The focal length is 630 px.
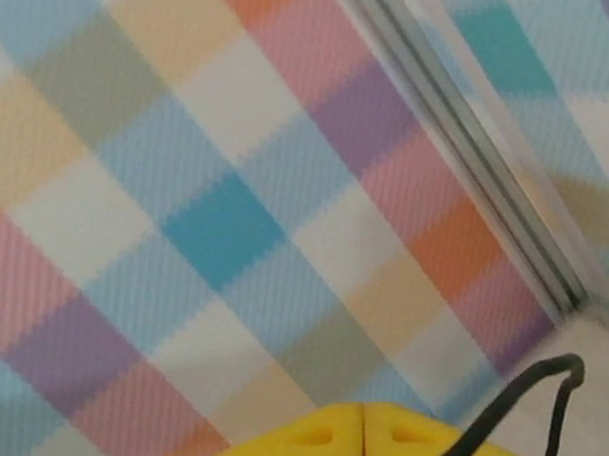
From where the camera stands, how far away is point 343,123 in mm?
604

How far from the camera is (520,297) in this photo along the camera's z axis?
27.33 inches

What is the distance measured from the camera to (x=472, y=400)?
703 millimetres

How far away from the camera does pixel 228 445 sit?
0.637 meters

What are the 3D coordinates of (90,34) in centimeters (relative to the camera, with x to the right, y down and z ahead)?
(-18.1, -16.4, 53.6)

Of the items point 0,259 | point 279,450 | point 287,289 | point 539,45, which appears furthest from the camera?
point 287,289

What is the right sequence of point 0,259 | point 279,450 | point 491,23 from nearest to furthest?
point 279,450, point 491,23, point 0,259

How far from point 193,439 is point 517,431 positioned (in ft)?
1.012

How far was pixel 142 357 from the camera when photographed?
1.964 ft

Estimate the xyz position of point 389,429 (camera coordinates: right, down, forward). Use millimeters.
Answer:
(11, 26, 82)

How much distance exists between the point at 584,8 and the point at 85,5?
39.5cm

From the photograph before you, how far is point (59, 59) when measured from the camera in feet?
1.753

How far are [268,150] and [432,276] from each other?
221mm

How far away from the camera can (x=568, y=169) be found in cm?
52.2

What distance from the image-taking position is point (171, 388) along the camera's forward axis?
611 millimetres

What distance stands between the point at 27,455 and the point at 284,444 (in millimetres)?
595

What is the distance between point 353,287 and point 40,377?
0.979 feet

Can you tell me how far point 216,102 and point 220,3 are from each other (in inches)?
3.45

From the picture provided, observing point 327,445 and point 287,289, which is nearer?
point 327,445

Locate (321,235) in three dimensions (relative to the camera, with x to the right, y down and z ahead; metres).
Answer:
(0.017, 0.007, 0.620)

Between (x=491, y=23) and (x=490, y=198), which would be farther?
(x=490, y=198)

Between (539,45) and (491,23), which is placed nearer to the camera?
(539,45)

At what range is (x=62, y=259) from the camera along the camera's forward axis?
56.5 centimetres
